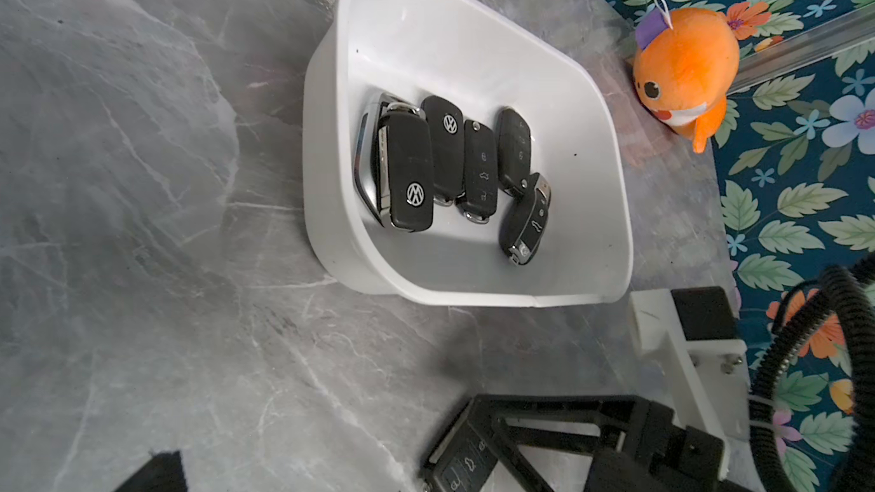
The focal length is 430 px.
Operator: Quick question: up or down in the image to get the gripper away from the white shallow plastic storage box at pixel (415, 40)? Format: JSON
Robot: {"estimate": "down"}
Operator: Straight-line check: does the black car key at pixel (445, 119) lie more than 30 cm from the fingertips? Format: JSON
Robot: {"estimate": false}
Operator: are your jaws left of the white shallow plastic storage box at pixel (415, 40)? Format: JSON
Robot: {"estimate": true}
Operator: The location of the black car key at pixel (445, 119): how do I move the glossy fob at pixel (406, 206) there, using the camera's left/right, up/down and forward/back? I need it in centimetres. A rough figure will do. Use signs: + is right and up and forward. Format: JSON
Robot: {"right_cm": 3, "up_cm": 6, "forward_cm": 4}
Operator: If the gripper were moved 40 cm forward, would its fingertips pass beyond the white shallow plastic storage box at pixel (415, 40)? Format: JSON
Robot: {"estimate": true}
